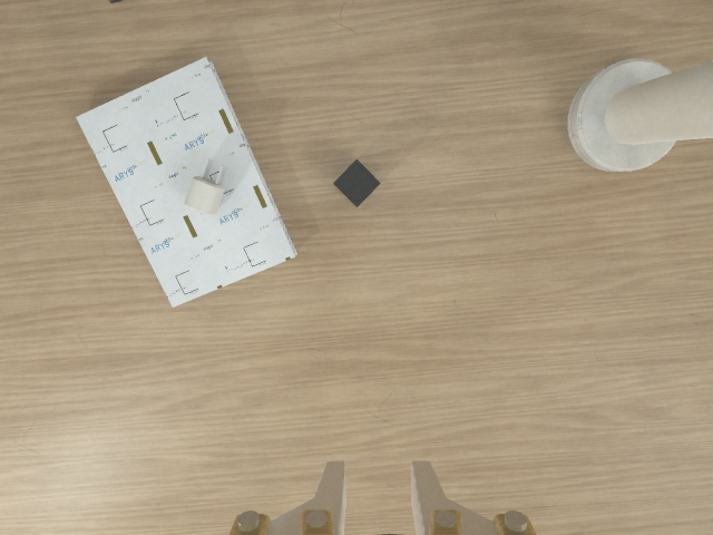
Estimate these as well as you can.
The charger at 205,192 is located 29.9cm from the end effector's fingertips.
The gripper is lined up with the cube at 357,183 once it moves 1.1cm to the left and 8.2cm up.
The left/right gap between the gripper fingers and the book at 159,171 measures 18.3cm to the left.
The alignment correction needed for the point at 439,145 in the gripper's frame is 6.1cm to the right and 11.5cm up.
